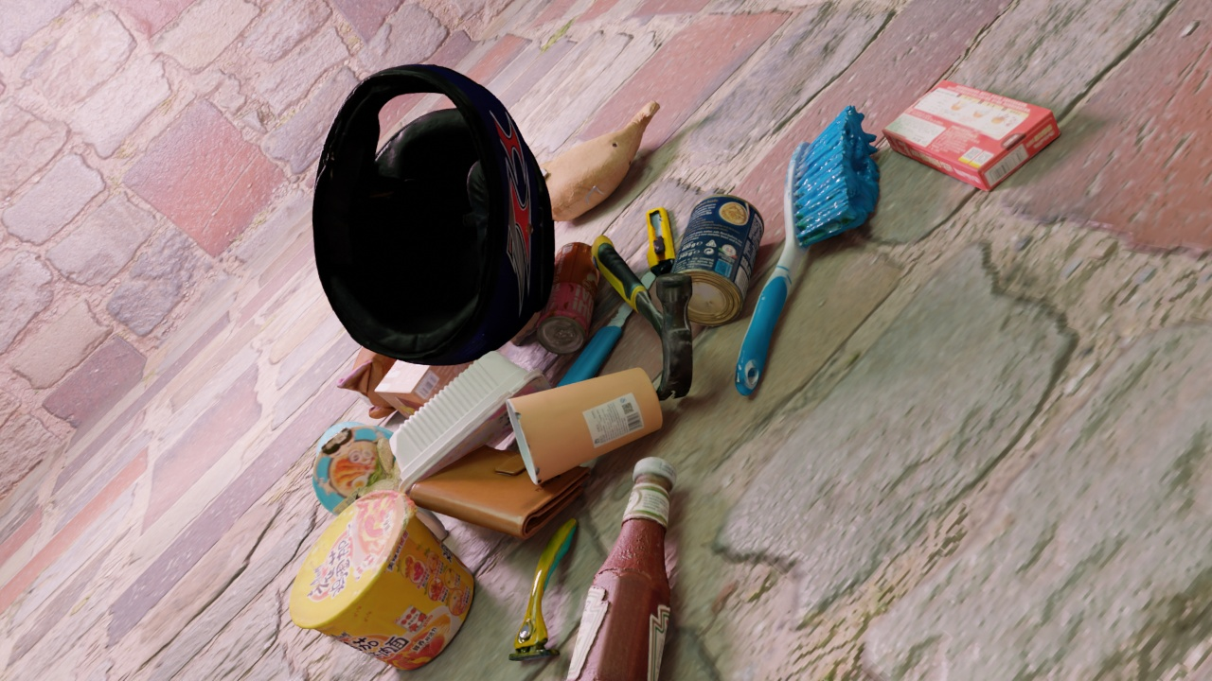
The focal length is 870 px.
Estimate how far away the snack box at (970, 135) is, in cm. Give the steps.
Edges: (882, 133), (1059, 132)
True size ~ 15.6 cm
Apparent size = sqrt((1059 - 882)**2 + (133 - 132)**2) = 177 px
Distance from the camera = focal length * true size / apparent size = 870 * 15.6 / 177 = 76.7 cm
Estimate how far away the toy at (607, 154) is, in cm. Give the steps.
Edges: (543, 175), (659, 108)
True size ~ 18.5 cm
Apparent size = sqrt((659 - 543)**2 + (175 - 108)**2) = 134 px
Distance from the camera = focal length * true size / apparent size = 870 * 18.5 / 134 = 120.1 cm
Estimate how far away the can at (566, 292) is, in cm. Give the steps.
Edges: (587, 243), (556, 354)
True size ~ 13.3 cm
Apparent size = sqrt((587 - 556)**2 + (354 - 243)**2) = 115 px
Distance from the camera = focal length * true size / apparent size = 870 * 13.3 / 115 = 100.6 cm
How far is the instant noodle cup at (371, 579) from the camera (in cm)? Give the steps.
Edges: (313, 544), (463, 621)
True size ~ 15.1 cm
Apparent size = sqrt((463 - 313)**2 + (621 - 544)**2) = 169 px
Distance from the camera = focal length * true size / apparent size = 870 * 15.1 / 169 = 77.7 cm
